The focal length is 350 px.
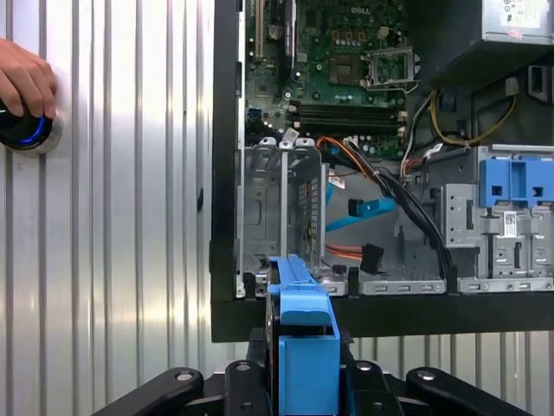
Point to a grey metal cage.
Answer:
(277, 209)

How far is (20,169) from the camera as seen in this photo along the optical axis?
434 mm

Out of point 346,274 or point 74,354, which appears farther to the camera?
point 74,354

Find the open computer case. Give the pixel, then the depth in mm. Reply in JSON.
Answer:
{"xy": [389, 320], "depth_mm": 304}

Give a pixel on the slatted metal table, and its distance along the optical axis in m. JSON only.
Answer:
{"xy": [131, 217], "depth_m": 0.449}

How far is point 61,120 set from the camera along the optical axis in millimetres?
440

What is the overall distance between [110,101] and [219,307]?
0.324 m

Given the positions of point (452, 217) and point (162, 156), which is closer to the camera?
point (452, 217)

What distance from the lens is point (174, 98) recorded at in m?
0.457

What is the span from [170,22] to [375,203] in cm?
37.9

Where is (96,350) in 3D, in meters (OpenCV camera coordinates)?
(-0.232, 0.180, 0.441)

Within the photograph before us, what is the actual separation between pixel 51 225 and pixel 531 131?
0.586m

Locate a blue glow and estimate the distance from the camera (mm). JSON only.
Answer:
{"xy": [28, 132], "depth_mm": 404}

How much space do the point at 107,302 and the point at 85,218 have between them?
4.45 inches

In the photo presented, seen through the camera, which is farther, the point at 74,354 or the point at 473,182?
the point at 74,354

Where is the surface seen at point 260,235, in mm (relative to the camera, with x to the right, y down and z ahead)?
(-19, 31, 461)

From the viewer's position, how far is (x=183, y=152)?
457 mm

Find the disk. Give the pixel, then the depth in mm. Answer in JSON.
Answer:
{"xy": [303, 329], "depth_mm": 117}

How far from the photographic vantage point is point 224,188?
0.944ft

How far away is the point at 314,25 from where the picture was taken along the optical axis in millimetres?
459

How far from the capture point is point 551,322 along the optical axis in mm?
322

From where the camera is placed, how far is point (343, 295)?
11.97 inches
